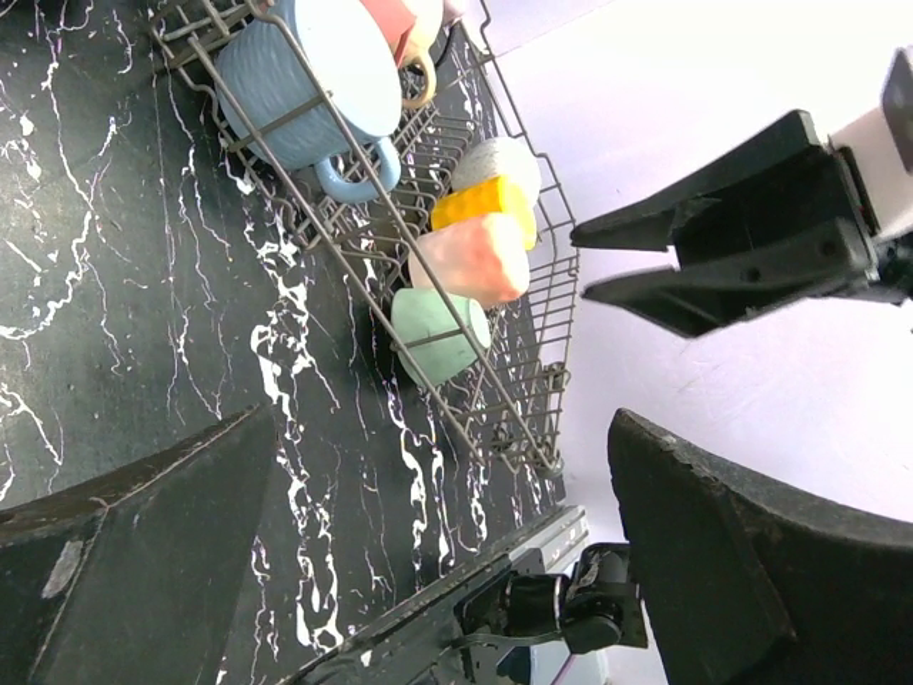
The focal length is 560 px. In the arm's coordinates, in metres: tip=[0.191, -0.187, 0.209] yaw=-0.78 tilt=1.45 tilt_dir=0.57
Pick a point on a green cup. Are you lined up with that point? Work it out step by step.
Green cup: pixel (420, 317)
Going straight down, the gripper lands at: (42, 487)
Offset right in the image ~ 0.210 m
Offset up in the image ~ 0.169 m
Image right, in the arm's axes = (cos(yaw), sin(yaw)) = (cos(-0.78), sin(-0.78)) = (0.711, -0.703)
Image up, in the arm's axes = (-sin(yaw), cos(yaw)) = (0.703, 0.711)
Move = offset right * image right + offset up * image up = 0.210 * (0.711, -0.703) + 0.169 * (0.703, 0.711) = (0.268, -0.027) m
Goal = tip + move = (0.191, -0.187) + (0.268, -0.027) = (0.459, -0.214) m
Length of the move = sqrt(0.268**2 + (-0.027)**2) = 0.269 m
Lined up (within 0.02 m)? 0.269 >= 0.02, so no
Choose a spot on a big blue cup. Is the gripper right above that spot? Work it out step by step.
Big blue cup: pixel (340, 39)
Going straight down, the gripper lands at: (42, 487)
Offset right in the image ~ 0.042 m
Offset up in the image ~ 0.275 m
Image right, in the arm's axes = (cos(yaw), sin(yaw)) = (cos(-0.78), sin(-0.78)) = (0.711, -0.703)
Image up, in the arm's axes = (-sin(yaw), cos(yaw)) = (0.703, 0.711)
Move = offset right * image right + offset up * image up = 0.042 * (0.711, -0.703) + 0.275 * (0.703, 0.711) = (0.223, 0.166) m
Goal = tip + move = (0.191, -0.187) + (0.223, 0.166) = (0.414, -0.021) m
Length of the move = sqrt(0.223**2 + 0.166**2) = 0.278 m
Lined up (within 0.02 m)? 0.278 >= 0.02, so no
